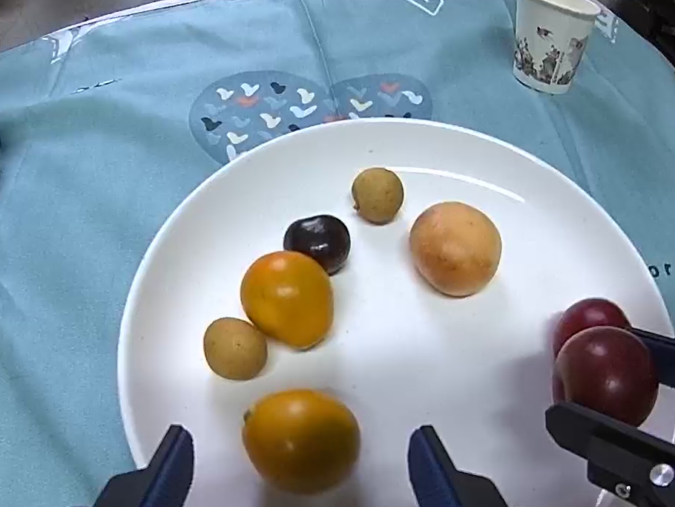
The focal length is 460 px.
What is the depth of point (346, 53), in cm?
31.3
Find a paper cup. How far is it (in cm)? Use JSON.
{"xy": [556, 20], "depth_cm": 24.3}
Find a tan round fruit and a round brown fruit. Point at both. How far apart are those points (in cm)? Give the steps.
Tan round fruit: at (453, 238), depth ≈ 19.3 cm
Round brown fruit: at (605, 372), depth ≈ 12.2 cm
Gap in the image plane ≈ 6.0 cm
Depth gap = 19.3 - 12.2 = 7.1 cm
Straight-line distance = √(gap in the image plane² + depth gap²) = √(6.0² + 7.1²) = 9.3 cm
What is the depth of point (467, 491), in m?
0.09
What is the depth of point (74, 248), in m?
0.24
